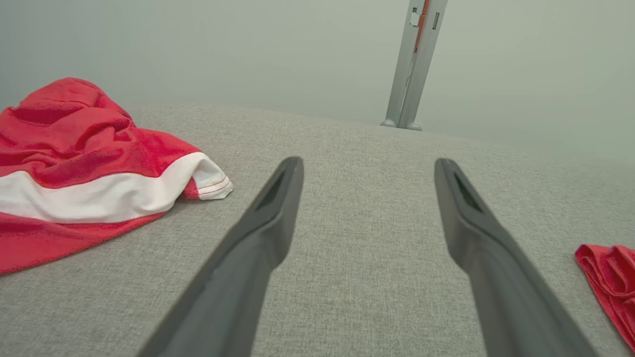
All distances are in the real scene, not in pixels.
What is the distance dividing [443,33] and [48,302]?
72.7cm

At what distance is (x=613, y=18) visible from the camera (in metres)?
0.61

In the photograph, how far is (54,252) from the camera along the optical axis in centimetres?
23.8

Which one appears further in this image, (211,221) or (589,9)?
(589,9)

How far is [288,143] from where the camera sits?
380 millimetres

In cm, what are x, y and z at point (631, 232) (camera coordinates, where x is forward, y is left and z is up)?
(29.4, -31.5, -5.6)

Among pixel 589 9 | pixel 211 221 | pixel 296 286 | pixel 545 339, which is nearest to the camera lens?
pixel 545 339

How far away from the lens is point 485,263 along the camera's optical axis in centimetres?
6.9

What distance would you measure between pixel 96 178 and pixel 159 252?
0.07m

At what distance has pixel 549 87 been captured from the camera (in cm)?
70.4

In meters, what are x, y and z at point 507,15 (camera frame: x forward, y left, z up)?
(0.625, -0.401, 0.345)

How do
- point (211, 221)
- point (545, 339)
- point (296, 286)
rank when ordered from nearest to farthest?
point (545, 339) → point (296, 286) → point (211, 221)

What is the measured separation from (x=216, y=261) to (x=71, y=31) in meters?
0.88

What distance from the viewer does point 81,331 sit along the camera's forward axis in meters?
0.20

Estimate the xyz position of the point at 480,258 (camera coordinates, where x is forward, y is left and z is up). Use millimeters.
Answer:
(70, -36, -18)

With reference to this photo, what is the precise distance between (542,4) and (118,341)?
840 mm

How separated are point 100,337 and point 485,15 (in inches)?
30.34

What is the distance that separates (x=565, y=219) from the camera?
0.30m

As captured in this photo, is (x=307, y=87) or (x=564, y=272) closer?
(x=564, y=272)

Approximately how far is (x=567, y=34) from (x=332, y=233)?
74.2 centimetres

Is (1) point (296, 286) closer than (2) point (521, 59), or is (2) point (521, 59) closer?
(1) point (296, 286)

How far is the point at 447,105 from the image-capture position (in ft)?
2.46

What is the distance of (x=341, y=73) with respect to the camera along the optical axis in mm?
728
